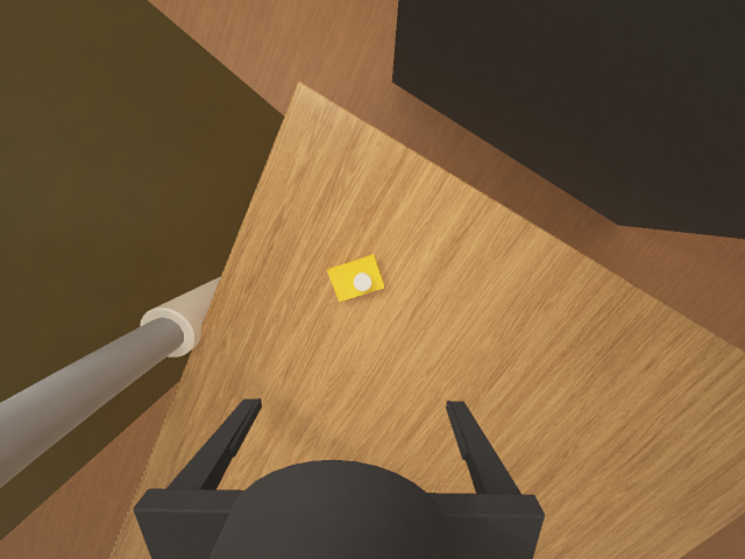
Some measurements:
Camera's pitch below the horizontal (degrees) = 73
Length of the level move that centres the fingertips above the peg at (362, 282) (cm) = 3
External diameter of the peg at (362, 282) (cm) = 3
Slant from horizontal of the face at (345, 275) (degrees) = 0
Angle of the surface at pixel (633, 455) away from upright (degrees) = 90
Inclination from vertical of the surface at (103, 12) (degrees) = 0
